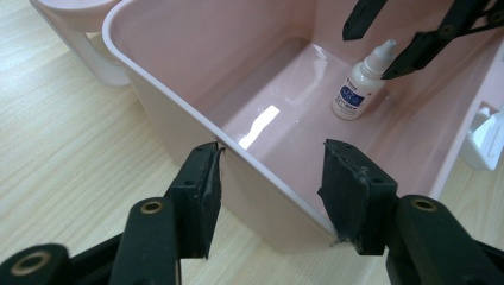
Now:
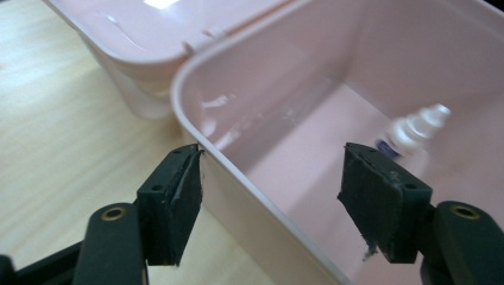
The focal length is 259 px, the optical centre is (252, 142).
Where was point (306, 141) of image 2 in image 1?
[276, 98]
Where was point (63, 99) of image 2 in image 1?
[44, 80]
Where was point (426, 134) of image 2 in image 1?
[378, 70]
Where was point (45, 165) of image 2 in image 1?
[32, 139]
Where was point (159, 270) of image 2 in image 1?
hidden
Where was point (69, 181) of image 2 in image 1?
[55, 150]
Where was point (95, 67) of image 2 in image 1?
[72, 49]
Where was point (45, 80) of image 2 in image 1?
[26, 65]
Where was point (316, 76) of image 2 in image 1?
[283, 37]
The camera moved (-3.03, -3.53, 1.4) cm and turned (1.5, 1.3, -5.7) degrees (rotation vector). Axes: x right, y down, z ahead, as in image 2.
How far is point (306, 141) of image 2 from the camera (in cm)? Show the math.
Same point in image 1: (276, 98)
Lens distortion: small
With the camera's turn undone = (276, 98) rotated by (-1.5, -1.3, 5.7) degrees = (274, 107)
Shift in y = 107 - 141 = -34 px
Pixels from centre = 107 - 142 = -35 px
Depth = (focal length · move down - pixels from centre · move ahead) / shift = (259 · (-3.53) - (-35) · 1.4) / (-34) = (-914.27 - (-49)) / (-34) = -865.27 / (-34) = 25.4 cm
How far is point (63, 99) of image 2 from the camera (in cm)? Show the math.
Same point in image 1: (44, 80)
Lens distortion: small
With the camera's turn undone = (44, 80) rotated by (-1.5, -1.3, 5.7) degrees = (43, 65)
Shift in y = 65 - 99 = -34 px
Pixels from centre = 65 - 142 = -77 px
Depth = (focal length · move down - pixels from centre · move ahead) / shift = (259 · (-3.53) - (-77) · 1.4) / (-34) = (-914.27 - (-107.8)) / (-34) = -806.47 / (-34) = 23.7 cm
